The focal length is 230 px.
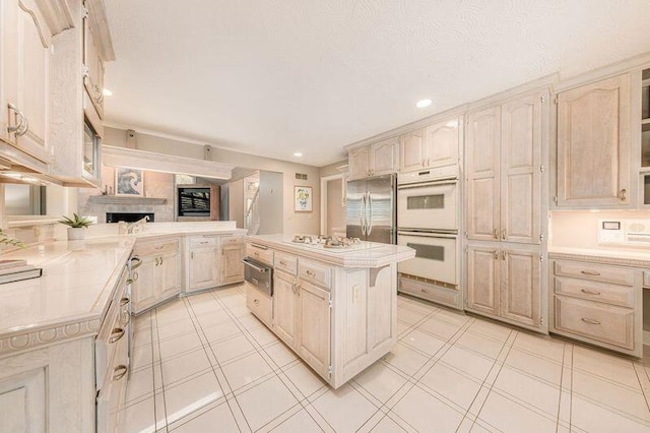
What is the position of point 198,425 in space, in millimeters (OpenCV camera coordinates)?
(-741, 1222, 1341)

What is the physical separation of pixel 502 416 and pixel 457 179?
7.30 ft

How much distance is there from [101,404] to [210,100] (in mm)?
2746

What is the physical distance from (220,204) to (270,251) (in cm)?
244

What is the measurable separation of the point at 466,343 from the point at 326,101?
2.91 meters

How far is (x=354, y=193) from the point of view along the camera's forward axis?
3936 mm

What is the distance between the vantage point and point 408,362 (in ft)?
6.25

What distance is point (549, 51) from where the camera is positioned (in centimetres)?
185

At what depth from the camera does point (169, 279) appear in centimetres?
310

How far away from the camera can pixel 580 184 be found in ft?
7.08

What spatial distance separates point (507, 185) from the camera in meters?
2.46

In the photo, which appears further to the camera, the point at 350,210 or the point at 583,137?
the point at 350,210

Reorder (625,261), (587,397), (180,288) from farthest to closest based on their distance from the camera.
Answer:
(180,288) > (625,261) > (587,397)

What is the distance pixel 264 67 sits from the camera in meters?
2.04

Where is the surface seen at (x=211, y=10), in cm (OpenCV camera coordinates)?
(-73, -133, 149)

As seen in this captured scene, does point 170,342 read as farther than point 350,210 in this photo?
No

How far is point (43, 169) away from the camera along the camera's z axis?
122cm

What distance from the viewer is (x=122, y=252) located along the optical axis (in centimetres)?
169

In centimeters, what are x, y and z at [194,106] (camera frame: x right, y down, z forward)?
(-155, -131, 272)

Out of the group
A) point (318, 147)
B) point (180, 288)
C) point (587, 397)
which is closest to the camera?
point (587, 397)

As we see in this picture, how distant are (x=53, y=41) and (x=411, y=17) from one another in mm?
2158

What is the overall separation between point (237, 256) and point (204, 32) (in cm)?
304

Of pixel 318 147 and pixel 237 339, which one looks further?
pixel 318 147
